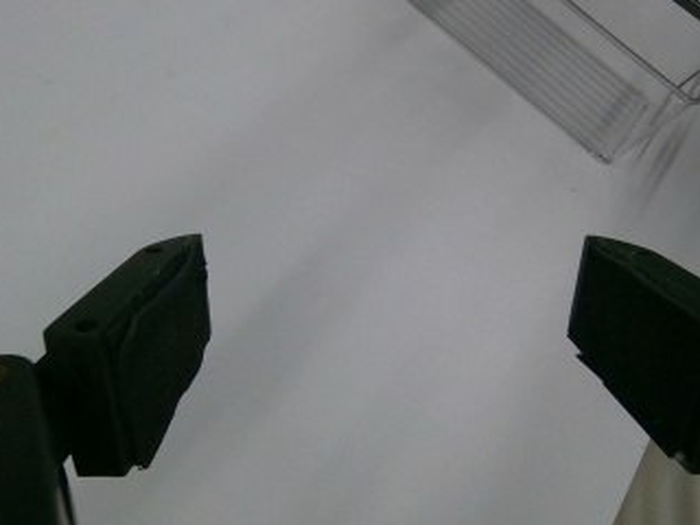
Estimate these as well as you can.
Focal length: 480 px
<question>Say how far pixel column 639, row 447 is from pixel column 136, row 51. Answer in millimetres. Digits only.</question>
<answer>379</answer>
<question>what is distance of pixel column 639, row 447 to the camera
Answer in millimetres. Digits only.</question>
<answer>271</answer>
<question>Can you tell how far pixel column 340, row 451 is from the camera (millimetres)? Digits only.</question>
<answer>230</answer>
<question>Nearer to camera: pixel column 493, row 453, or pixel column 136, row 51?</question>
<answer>pixel column 493, row 453</answer>
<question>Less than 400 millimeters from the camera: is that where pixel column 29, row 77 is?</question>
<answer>yes</answer>
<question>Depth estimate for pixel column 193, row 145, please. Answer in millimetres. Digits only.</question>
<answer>272</answer>
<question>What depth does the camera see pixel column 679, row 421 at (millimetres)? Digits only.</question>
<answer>72</answer>
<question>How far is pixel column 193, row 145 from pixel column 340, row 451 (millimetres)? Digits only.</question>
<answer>184</answer>
